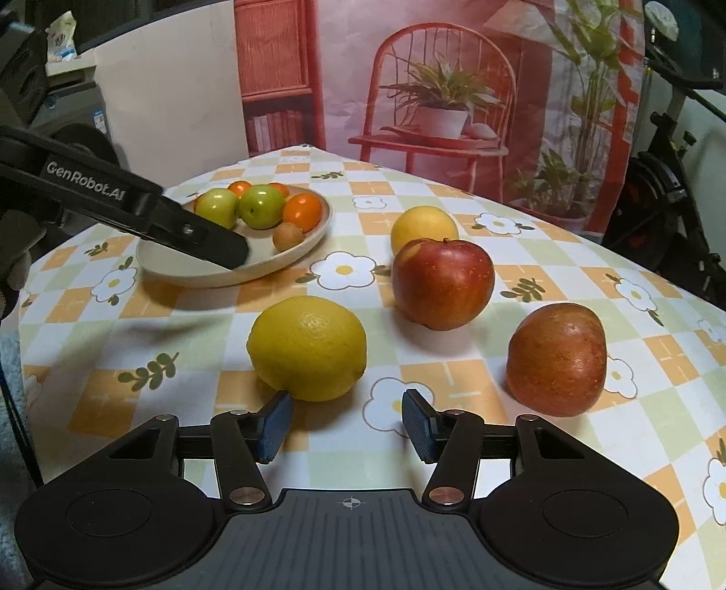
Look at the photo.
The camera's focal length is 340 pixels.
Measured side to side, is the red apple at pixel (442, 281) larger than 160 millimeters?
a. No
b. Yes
a.

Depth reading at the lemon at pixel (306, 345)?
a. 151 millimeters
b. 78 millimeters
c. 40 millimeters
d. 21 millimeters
a.

